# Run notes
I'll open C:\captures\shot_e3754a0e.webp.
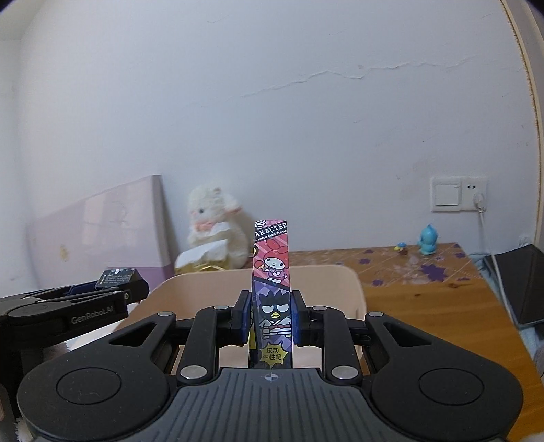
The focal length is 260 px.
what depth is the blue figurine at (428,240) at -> 52.5 cm.
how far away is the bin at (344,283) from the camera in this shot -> 33.0 cm.
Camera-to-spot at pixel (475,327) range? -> 28.0 cm.
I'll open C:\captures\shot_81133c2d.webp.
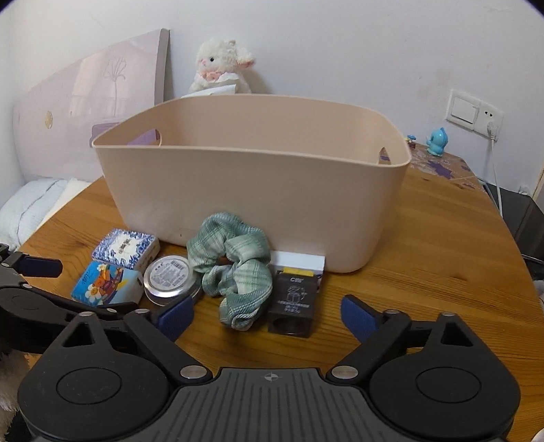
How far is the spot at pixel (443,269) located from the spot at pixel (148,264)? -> 31.5 cm.
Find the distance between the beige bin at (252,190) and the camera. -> 17.7 cm.
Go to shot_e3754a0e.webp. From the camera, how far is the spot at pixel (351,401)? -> 4.3 cm.
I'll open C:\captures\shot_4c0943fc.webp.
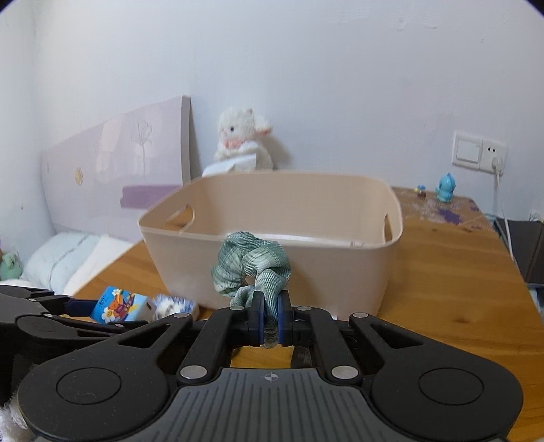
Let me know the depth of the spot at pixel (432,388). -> 4.2 cm.
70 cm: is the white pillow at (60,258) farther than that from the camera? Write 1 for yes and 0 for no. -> 1
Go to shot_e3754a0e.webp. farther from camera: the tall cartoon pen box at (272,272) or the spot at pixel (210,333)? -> The tall cartoon pen box at (272,272).
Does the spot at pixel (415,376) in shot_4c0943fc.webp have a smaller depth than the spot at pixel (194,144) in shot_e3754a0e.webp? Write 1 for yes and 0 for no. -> 1
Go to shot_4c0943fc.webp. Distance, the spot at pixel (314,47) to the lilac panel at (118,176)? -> 85.7 cm.
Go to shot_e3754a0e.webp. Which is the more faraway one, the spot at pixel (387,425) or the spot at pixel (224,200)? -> The spot at pixel (224,200).
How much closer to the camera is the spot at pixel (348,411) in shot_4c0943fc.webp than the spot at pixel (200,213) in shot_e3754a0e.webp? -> 59.9 cm.
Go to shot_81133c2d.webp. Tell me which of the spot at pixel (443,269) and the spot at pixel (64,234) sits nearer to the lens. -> The spot at pixel (443,269).
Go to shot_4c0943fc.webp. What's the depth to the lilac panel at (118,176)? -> 90.1 cm.
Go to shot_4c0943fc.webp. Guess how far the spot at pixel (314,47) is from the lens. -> 55.5 cm.
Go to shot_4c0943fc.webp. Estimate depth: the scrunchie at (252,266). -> 15.0 cm.
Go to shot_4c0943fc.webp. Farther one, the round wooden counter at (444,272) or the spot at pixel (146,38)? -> The spot at pixel (146,38).
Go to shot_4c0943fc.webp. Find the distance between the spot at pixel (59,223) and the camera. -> 130.2 cm.
